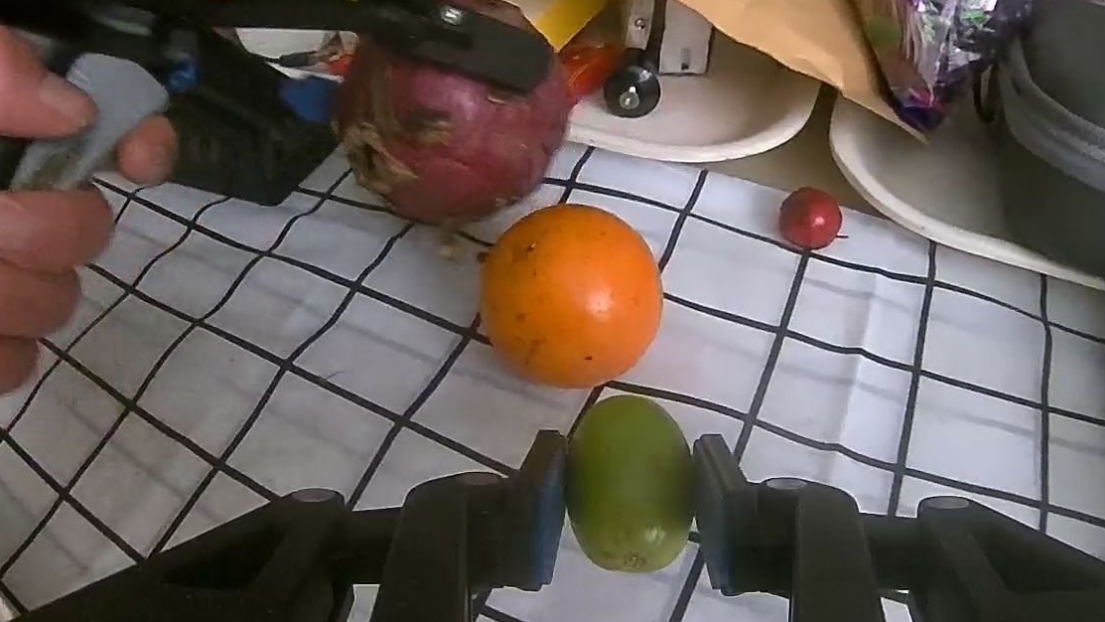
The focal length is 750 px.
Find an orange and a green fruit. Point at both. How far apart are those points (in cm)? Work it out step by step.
Orange: pixel (570, 285), depth ≈ 19.4 cm
Green fruit: pixel (630, 470), depth ≈ 13.1 cm
Offset in the image plane ≈ 3.6 cm
Depth offset = 19.4 - 13.1 = 6.3 cm
Total distance = sqrt(offset in the image plane^2 + depth offset^2) = sqrt(3.6^2 + 6.3^2) = 7.3 cm
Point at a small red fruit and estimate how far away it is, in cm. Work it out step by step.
Pixel: (807, 219)
Edge pixels: (778, 218), (841, 218)
Span in the image = 841 - 778 = 63 px
Real span ≈ 2.3 cm
Distance from the camera = focal length * real span / span in the image = 750 * 2.3 / 63 = 27.4 cm
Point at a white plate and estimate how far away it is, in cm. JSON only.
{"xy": [934, 187], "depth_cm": 26.9}
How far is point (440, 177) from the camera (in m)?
0.21
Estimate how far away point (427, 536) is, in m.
0.08
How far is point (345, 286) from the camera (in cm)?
25.0
